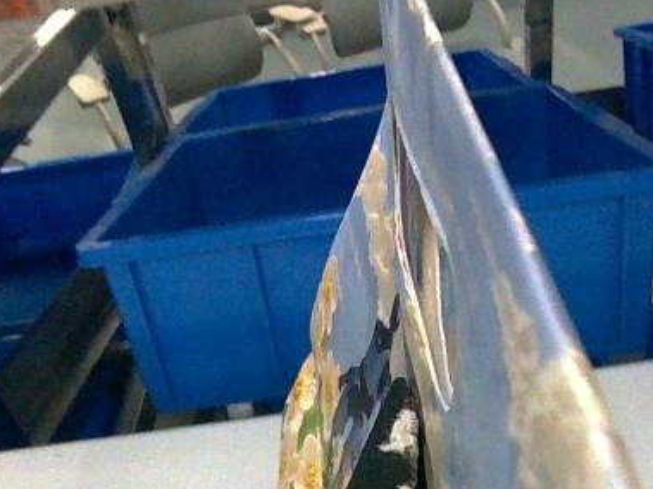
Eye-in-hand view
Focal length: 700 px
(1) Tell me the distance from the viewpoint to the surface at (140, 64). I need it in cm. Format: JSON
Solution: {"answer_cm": 110.4}
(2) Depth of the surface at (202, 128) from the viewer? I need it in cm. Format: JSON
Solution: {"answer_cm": 100.6}
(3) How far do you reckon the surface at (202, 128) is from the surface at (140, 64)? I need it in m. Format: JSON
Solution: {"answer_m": 0.191}
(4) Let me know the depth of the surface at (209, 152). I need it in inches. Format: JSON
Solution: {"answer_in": 33.7}
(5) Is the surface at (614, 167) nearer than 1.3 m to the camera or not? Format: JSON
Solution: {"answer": true}
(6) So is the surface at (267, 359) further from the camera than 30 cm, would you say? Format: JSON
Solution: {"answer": true}
